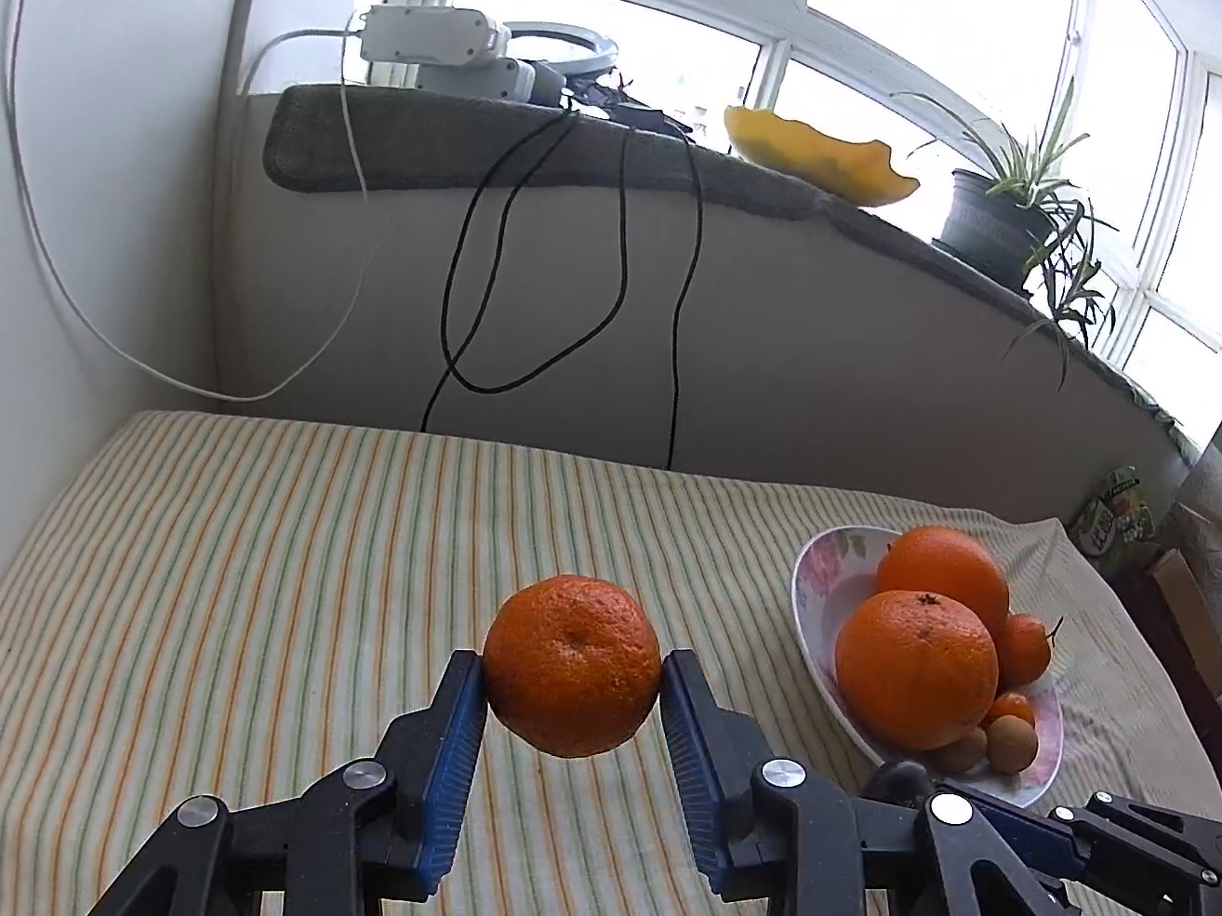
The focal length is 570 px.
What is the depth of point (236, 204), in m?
0.325
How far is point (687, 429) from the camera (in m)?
0.500
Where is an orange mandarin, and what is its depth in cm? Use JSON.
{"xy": [572, 662], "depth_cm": 10.5}
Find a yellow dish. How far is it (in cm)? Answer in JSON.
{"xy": [818, 155], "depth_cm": 36.6}
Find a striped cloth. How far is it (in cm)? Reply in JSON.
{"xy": [259, 599], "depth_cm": 20.5}
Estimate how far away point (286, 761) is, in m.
0.158
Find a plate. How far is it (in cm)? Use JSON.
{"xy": [818, 578], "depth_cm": 25.6}
